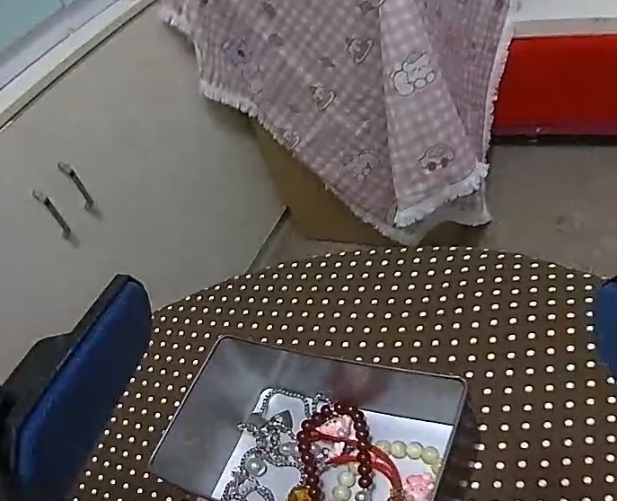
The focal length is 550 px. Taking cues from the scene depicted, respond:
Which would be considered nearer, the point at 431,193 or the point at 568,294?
the point at 568,294

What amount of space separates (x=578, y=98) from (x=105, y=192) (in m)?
1.120

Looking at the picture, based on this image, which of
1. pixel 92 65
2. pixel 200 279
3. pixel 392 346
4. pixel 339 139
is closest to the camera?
pixel 392 346

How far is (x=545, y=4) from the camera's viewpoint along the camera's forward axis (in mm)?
1220

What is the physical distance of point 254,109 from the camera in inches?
46.23

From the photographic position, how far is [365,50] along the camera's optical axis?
932 millimetres

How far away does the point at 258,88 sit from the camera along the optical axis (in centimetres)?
113.0

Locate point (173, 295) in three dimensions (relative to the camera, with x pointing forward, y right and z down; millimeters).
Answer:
(1156, -284, 103)

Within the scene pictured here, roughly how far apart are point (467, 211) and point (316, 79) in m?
0.450

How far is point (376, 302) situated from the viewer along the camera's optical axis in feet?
1.269

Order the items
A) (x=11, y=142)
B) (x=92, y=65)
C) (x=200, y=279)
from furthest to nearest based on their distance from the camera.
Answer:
(x=200, y=279), (x=92, y=65), (x=11, y=142)

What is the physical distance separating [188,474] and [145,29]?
35.43 inches

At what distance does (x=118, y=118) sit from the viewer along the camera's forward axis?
0.956 metres

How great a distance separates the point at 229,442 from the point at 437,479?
0.148 m

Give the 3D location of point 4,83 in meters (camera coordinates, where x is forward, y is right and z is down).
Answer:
(0.838, -0.543, -0.260)

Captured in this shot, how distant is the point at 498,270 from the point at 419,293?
5.5cm

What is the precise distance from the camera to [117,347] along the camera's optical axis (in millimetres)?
103

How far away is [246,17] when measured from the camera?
1.013 meters

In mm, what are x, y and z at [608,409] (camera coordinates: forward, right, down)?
(271, 162, 98)

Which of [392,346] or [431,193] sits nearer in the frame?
[392,346]

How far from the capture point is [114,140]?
3.155 ft

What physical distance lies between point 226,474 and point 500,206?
1.178m

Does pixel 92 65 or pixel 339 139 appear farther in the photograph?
pixel 339 139
